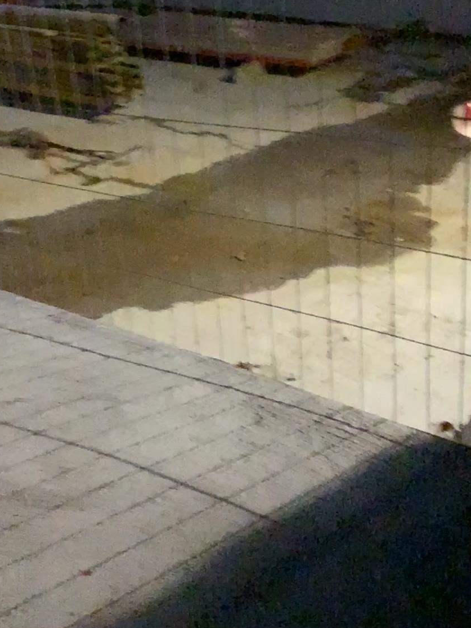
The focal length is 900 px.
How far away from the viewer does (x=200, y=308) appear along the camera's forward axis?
381 centimetres

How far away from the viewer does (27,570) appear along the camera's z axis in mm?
2139

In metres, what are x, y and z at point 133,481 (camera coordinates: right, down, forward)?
(-0.27, 0.44, 2.42)

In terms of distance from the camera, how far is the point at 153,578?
81.8 inches

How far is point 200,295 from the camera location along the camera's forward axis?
3.91m

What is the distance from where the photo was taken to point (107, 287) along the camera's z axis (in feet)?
13.6

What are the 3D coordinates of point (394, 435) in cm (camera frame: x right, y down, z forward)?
(43, 33, 251)

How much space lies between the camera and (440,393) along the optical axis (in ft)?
10.4

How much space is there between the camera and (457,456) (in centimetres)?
239

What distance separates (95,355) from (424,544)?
137 centimetres

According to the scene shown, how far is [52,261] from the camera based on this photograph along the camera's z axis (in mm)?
4419

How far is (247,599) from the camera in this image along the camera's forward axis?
78.5 inches

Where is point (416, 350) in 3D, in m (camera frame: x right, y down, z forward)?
(0.64, 0.13, 3.25)
